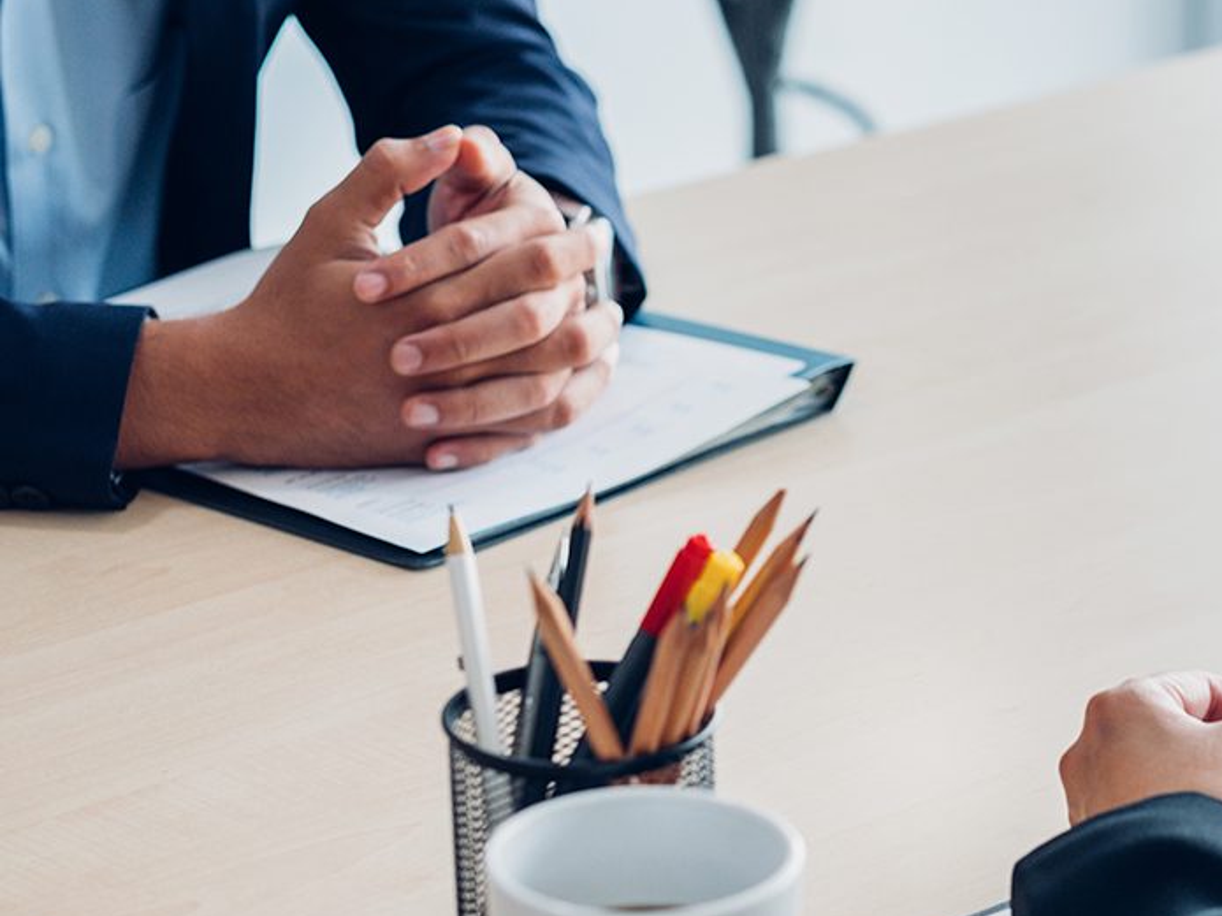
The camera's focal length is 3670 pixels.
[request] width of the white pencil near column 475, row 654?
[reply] 0.6 cm
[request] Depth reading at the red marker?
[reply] 102.9 cm
